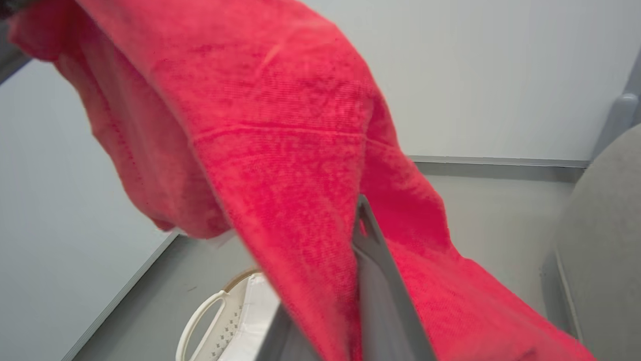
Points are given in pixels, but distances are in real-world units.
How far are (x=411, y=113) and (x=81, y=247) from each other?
732mm

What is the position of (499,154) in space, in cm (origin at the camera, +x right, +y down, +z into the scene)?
(43.1, -6.2, 65.0)

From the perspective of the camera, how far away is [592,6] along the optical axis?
42.2 centimetres

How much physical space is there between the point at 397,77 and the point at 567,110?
0.35 metres

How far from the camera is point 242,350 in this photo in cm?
46.2

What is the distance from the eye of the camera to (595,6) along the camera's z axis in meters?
0.42

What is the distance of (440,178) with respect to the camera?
76.4 centimetres

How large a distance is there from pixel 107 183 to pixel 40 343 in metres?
0.29

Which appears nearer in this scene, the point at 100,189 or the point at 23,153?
the point at 23,153

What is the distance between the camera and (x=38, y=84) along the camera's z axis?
1.498ft

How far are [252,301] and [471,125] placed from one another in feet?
1.93

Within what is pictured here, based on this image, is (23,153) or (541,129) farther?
(541,129)

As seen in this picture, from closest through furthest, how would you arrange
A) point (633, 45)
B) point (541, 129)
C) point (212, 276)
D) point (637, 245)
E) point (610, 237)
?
point (637, 245) < point (610, 237) < point (633, 45) < point (541, 129) < point (212, 276)

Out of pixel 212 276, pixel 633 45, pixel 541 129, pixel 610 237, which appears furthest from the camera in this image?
pixel 212 276

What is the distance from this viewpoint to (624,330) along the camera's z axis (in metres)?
0.24

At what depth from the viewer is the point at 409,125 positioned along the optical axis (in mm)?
686

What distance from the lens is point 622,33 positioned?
0.43 m

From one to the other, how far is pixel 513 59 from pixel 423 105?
193mm

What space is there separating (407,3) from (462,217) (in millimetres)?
474

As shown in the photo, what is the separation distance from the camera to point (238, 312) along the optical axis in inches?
19.22

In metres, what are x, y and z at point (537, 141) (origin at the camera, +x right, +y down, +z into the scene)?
(0.487, -0.088, 0.600)

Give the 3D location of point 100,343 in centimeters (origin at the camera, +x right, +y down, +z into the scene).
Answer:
(-48.0, 35.7, 62.3)

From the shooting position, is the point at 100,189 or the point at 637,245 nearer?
the point at 637,245
